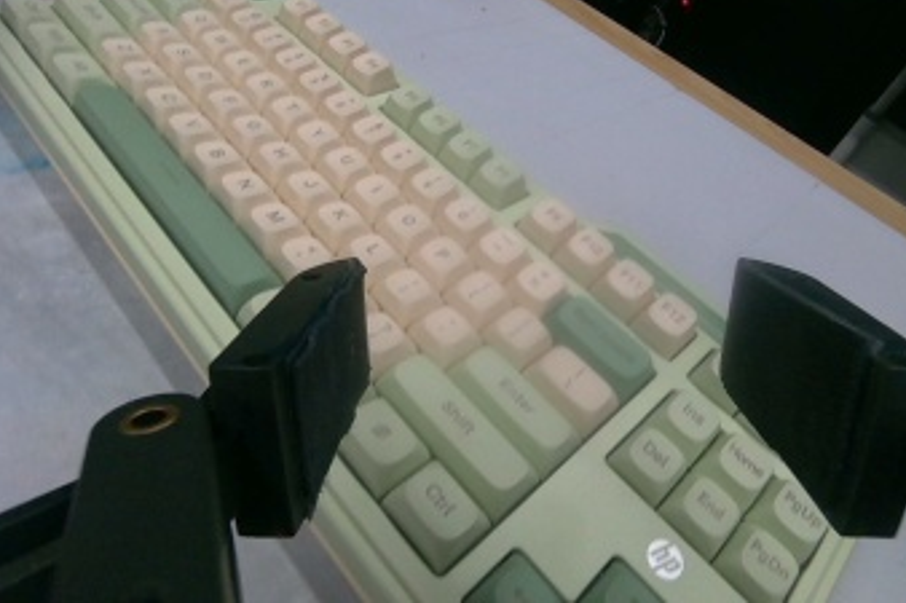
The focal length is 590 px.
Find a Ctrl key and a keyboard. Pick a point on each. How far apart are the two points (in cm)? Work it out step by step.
Ctrl key: at (432, 507), depth ≈ 14.2 cm
Keyboard: at (558, 473), depth ≈ 16.2 cm
Difference across the image ≈ 3.3 cm
Depth difference = 16.2 − 14.2 = 2.0 cm
Straight-line distance = √(difference across the image² + depth difference²) = √(3.3² + 2.0²) = 3.9 cm
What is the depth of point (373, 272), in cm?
18.8
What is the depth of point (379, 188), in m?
0.214
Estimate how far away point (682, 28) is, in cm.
173.4
